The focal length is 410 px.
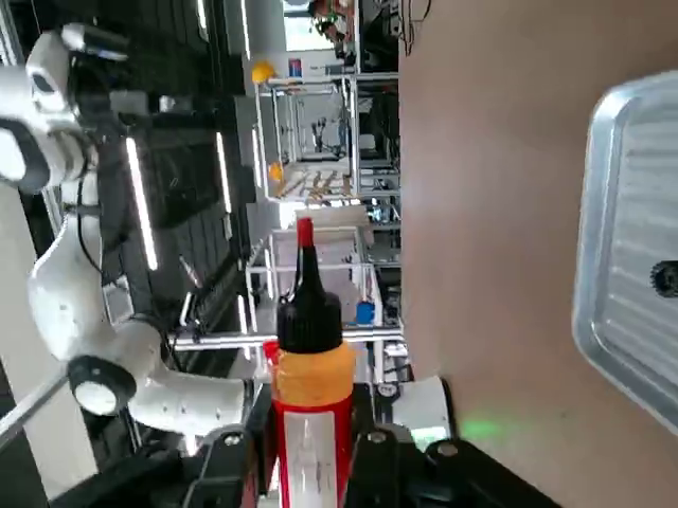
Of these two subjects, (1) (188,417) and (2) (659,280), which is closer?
(2) (659,280)

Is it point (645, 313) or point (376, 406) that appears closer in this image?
point (645, 313)

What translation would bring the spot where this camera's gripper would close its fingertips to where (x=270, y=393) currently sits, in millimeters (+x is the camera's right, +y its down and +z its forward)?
(-16, -7, -14)

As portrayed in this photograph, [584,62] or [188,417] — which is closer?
[584,62]

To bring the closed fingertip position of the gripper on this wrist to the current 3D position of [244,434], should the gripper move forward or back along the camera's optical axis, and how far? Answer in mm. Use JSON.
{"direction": "back", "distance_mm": 42}

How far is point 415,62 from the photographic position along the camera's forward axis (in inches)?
38.62

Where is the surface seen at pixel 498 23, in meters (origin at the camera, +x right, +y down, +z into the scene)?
(0.187, -0.276, 0.483)

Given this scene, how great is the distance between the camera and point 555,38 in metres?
0.361

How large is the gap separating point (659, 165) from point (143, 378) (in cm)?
72.5

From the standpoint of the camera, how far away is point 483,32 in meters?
0.534

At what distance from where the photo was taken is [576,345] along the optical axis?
0.322 meters

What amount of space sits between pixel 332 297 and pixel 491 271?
1.516ft

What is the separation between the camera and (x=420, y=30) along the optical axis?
2.980 feet

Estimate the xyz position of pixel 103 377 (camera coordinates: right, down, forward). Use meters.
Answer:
(-0.362, 0.186, 0.621)

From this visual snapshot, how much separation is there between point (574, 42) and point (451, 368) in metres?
0.588

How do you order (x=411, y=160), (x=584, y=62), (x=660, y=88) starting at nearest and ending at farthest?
(x=660, y=88) → (x=584, y=62) → (x=411, y=160)

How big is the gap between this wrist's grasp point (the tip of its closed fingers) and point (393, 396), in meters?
0.701

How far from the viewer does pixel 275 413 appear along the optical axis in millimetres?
131

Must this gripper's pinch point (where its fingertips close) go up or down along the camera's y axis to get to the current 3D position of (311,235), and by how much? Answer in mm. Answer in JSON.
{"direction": "up", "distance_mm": 61}

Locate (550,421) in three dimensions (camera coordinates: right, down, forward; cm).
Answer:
(20.8, 16.5, 40.3)

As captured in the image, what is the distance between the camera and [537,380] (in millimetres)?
425

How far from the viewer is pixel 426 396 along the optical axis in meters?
0.804

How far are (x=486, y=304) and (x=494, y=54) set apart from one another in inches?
12.75

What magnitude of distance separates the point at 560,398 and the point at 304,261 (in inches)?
14.07

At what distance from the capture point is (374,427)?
0.382 ft

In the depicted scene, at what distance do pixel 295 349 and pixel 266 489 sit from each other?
41mm

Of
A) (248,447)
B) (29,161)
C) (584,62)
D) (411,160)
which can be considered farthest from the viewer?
(411,160)
